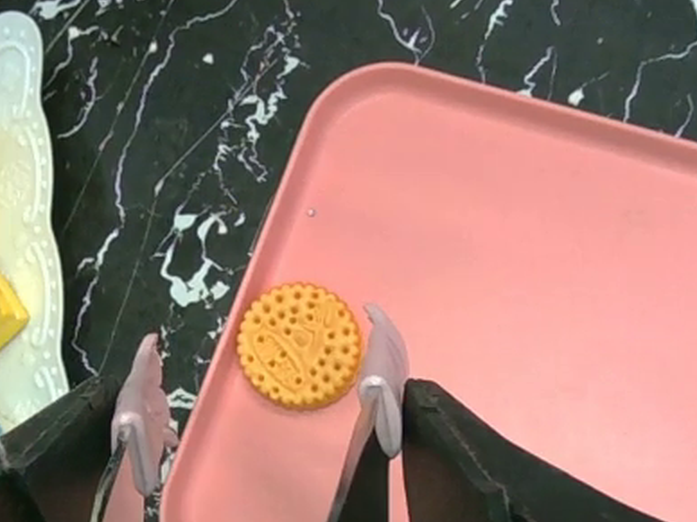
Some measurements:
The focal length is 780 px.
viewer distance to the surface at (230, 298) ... 31.7cm.
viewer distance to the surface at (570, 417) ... 29.0cm.
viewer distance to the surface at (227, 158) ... 33.1cm.
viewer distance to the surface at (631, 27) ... 32.7cm.
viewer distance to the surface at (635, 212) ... 30.5cm.
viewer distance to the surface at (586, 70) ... 32.5cm.
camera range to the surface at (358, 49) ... 33.7cm.
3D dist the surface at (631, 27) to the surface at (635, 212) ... 7.9cm.
